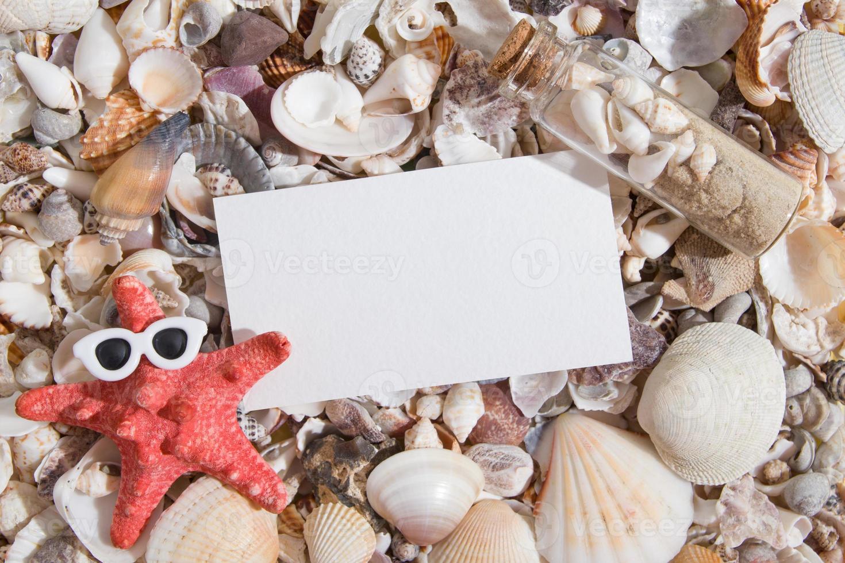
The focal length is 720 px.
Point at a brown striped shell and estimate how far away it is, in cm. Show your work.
Location: (116, 130)
Edges: (89, 161), (140, 102)
Apparent span = sqrt((140 - 89)^2 + (161 - 102)^2) = 78 px
Real span ≈ 1.8 cm
Distance from the camera = focal length * real span / apparent span = 720 * 1.8 / 78 = 16.6 cm
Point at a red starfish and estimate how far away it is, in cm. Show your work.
Location: (171, 418)
Edges: (21, 395), (280, 478)
Apparent span = sqrt((280 - 21)^2 + (478 - 395)^2) = 272 px
Real span ≈ 5.9 cm
Distance from the camera = focal length * real span / apparent span = 720 * 5.9 / 272 = 15.6 cm
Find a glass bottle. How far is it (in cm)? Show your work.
Location: (649, 137)
Edges: (504, 43), (786, 228)
Apparent span = sqrt((786 - 504)^2 + (228 - 43)^2) = 337 px
Real span ≈ 7.3 cm
Distance from the camera = focal length * real span / apparent span = 720 * 7.3 / 337 = 15.6 cm
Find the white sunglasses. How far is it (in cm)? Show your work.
Location: (149, 343)
Edges: (79, 359), (207, 332)
Apparent span = sqrt((207 - 79)^2 + (359 - 332)^2) = 131 px
Real span ≈ 2.8 cm
Distance from the camera = focal length * real span / apparent span = 720 * 2.8 / 131 = 15.4 cm
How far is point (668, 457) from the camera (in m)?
0.17
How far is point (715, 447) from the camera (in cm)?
16.9
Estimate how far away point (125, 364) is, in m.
0.15
